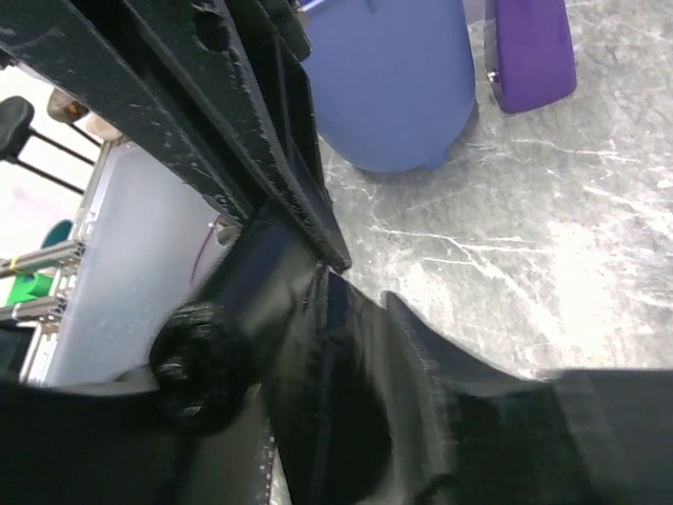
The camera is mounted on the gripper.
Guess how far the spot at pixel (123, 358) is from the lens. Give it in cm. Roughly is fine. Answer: 65cm.
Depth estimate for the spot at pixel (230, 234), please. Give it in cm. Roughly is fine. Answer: 65cm.
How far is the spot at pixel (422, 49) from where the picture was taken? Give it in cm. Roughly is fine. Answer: 38cm.
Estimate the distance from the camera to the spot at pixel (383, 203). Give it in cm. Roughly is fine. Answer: 55cm.
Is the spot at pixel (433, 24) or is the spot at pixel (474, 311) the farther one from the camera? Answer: The spot at pixel (474, 311).
